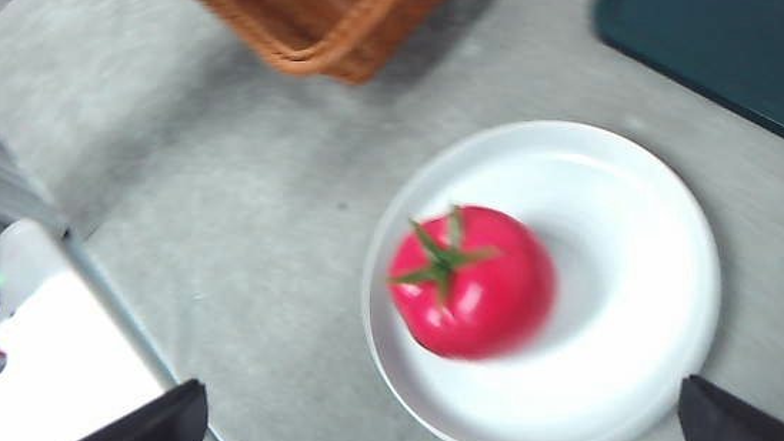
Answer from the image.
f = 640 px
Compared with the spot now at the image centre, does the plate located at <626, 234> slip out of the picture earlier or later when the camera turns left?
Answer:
earlier
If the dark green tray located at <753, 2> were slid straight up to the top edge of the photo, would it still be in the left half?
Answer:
no
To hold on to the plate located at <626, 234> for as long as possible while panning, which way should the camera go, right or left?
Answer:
right
